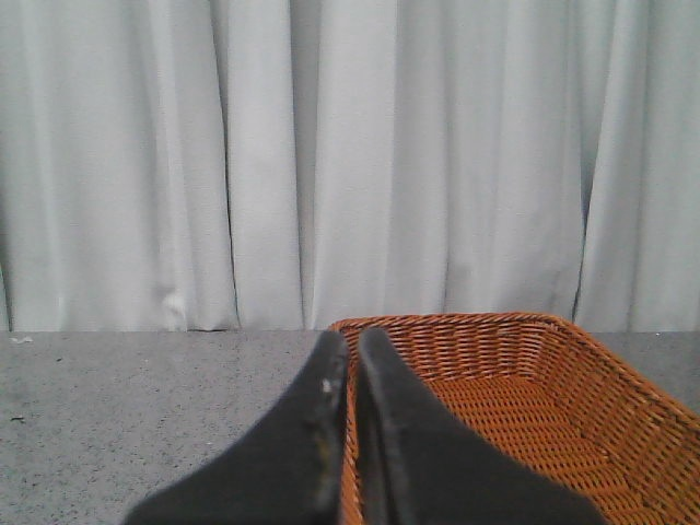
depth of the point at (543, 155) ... 63.1 cm
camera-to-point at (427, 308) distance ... 68.9 cm
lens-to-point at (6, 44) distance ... 60.2 cm
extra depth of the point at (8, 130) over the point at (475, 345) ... 8.6 cm
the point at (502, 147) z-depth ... 63.8 cm
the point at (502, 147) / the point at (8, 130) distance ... 57.3 cm
